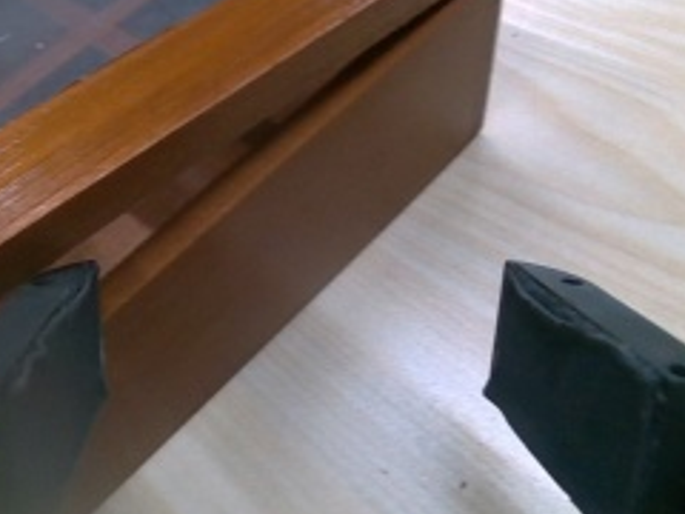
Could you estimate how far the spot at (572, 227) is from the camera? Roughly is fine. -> 16 cm
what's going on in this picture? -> two dark gripper fingers are over a pale wood-grain surface, next to a brown wooden piece that looks like a drawer or box with a gap along its top.
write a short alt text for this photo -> close-up of a brown wooden drawer or box on a light wood-grain surface, with dark gripper fingers at the edges.
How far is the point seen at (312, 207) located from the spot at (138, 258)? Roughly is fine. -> 4 cm
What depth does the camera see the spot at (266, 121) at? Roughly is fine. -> 11 cm
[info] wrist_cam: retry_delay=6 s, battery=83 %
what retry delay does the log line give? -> the retry delay is 6 s.
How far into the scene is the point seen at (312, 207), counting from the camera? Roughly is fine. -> 13 cm
